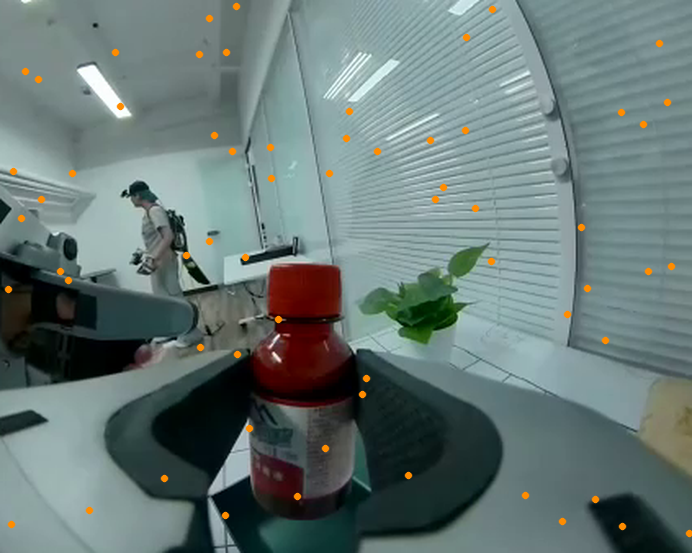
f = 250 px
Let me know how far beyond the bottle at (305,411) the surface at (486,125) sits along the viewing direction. 0.37 m
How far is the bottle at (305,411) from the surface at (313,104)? 1.45 m
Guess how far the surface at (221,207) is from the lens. 3.66 m
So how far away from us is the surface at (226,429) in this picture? 0.08 m
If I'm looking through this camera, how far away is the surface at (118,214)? 3.01 m
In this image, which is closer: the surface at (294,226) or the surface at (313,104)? the surface at (313,104)
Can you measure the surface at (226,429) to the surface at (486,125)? 0.64 m
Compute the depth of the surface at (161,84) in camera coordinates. 2.29 m
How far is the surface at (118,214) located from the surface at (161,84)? 2.30 m
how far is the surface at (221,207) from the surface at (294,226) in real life 2.42 m
